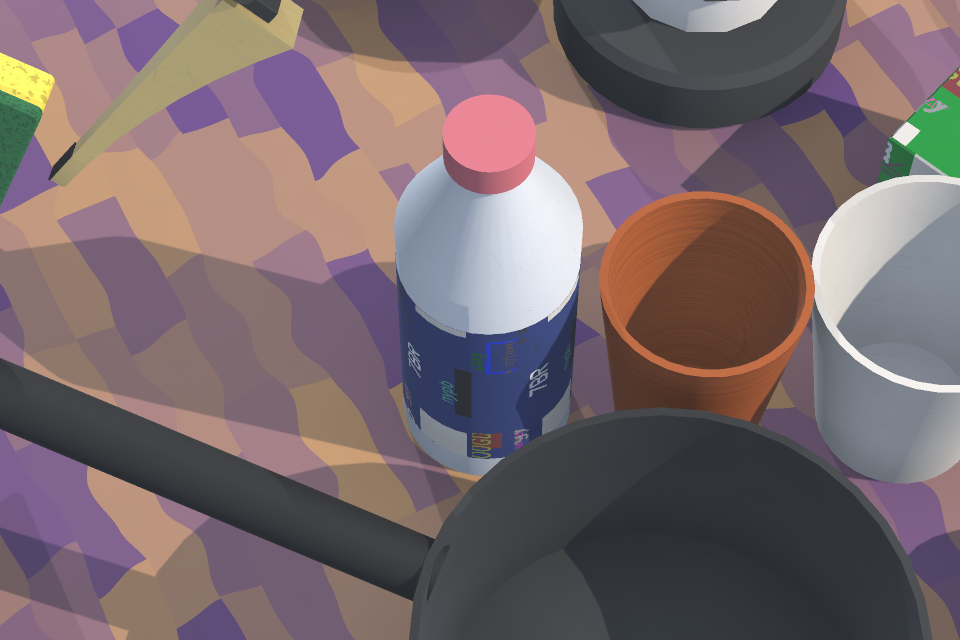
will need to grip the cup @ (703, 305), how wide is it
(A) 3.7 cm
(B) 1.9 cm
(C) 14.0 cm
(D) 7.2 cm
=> (D)
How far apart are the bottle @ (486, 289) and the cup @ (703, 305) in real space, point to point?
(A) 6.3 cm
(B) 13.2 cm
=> (B)
